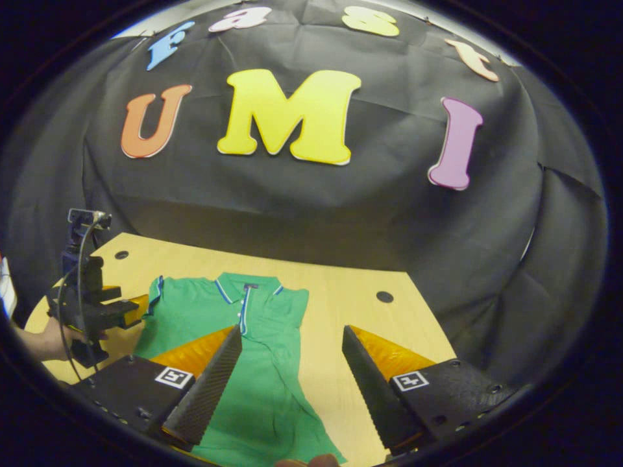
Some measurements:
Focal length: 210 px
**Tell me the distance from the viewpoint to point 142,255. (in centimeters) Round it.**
52 cm

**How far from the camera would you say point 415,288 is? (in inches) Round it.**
24 in

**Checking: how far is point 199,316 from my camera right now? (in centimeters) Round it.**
36 cm

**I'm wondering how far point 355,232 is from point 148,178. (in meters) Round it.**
0.68 m

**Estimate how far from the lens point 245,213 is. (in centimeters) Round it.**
55 cm

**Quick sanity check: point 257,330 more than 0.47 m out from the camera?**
no

